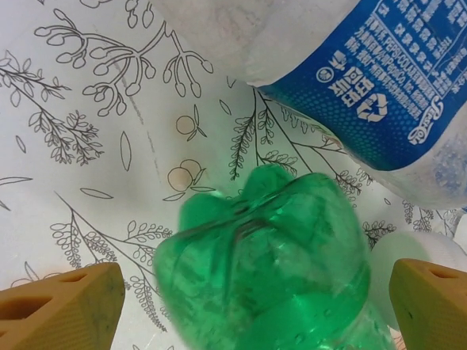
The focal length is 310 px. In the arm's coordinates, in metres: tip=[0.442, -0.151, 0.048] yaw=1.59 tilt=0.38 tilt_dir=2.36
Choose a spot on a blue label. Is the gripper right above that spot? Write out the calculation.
Blue label: at (380, 73)
Where the gripper would land: (232, 231)
Offset right in the image ≈ 0.022 m
Offset up in the image ≈ 0.057 m
Image right, in the arm's axes = (cos(yaw), sin(yaw)) = (cos(1.59), sin(1.59)) = (-0.019, 1.000)
Image up, in the arm's axes = (-sin(yaw), cos(yaw)) = (-1.000, -0.019)
Move = offset right × image right + offset up × image up = 0.022 × (-0.019, 1.000) + 0.057 × (-1.000, -0.019) = (-0.057, 0.021) m
Goal = tip + move = (0.442, -0.151) + (-0.057, 0.021) = (0.385, -0.130) m
Length of the move = √((-0.057)² + 0.021²) = 0.061 m
Lined up (within 0.02 m)? 0.061 ≥ 0.02, so no
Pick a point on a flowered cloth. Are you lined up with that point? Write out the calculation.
Flowered cloth: at (87, 128)
Where the gripper would land: (232, 231)
Offset right in the image ≈ -0.049 m
Offset up in the image ≈ 0.043 m
Image right, in the arm's axes = (cos(yaw), sin(yaw)) = (cos(1.59), sin(1.59)) = (-0.019, 1.000)
Image up, in the arm's axes = (-sin(yaw), cos(yaw)) = (-1.000, -0.019)
Move = offset right × image right + offset up × image up = -0.049 × (-0.019, 1.000) + 0.043 × (-1.000, -0.019) = (-0.042, -0.050) m
Goal = tip + move = (0.442, -0.151) + (-0.042, -0.050) = (0.400, -0.201) m
Length of the move = √((-0.042)² + (-0.050)²) = 0.065 m
Lined up (within 0.02 m)? 0.065 ≥ 0.02, so no
